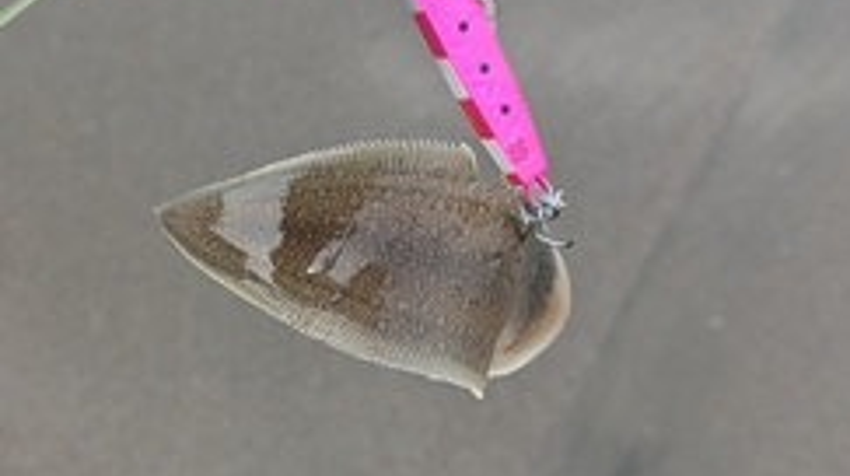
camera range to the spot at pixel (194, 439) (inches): 15
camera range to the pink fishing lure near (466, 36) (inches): 12
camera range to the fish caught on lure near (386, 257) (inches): 13
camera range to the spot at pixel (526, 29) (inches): 16
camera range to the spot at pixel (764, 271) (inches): 15
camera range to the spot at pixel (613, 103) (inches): 16
